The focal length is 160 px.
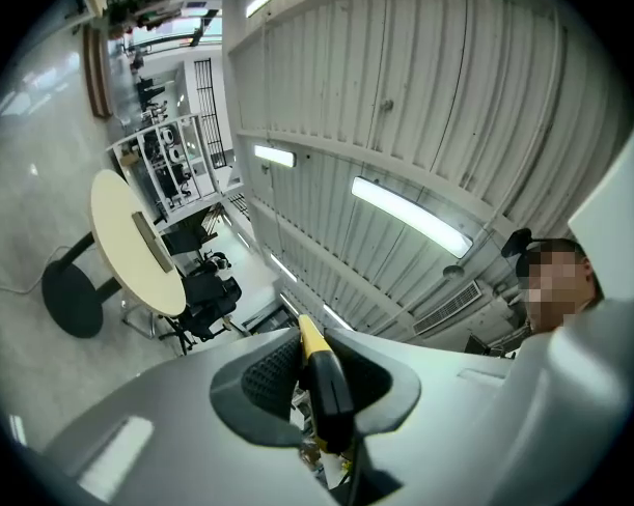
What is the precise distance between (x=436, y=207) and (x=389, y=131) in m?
0.893

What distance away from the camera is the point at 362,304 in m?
3.126

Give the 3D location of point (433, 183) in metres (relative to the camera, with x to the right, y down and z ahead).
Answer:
(1.009, -0.600, 1.116)

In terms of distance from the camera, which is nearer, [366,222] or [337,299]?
[366,222]

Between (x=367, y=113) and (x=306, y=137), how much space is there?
86.1 cm

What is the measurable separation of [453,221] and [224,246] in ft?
24.081

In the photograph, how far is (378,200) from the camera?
4.606 ft

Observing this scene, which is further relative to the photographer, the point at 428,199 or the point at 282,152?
the point at 282,152

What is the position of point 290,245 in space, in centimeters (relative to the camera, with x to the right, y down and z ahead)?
(-75.0, -21.6, 428.5)

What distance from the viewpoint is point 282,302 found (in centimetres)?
651.8

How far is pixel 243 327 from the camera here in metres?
5.667

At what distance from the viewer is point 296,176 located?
264.1cm

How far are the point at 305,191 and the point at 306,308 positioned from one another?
465.0 centimetres

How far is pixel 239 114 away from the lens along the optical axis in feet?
8.831

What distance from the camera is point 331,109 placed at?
1.484 metres

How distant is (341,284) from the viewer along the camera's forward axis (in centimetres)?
333.8

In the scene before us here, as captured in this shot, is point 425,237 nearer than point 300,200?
Yes
